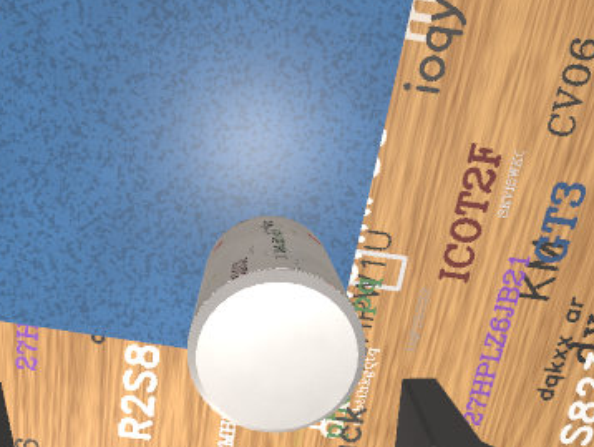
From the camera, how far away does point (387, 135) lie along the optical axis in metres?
0.317

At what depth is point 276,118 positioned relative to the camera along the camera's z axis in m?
0.309

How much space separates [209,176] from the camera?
0.313 m

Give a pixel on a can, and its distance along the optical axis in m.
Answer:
(274, 329), 0.218 m

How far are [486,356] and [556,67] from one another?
172mm

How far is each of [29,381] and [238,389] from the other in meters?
0.183

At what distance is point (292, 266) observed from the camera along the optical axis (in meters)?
0.223

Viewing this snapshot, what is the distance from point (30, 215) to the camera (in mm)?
308

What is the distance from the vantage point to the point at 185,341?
0.333 meters

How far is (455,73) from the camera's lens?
31.3 centimetres

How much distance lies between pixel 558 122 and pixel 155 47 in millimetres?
225

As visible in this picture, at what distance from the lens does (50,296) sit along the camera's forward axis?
320mm

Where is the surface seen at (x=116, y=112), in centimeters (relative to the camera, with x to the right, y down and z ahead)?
(-9.9, -6.1, 30.0)

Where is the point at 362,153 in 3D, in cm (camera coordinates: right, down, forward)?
(3.6, -3.9, 31.7)
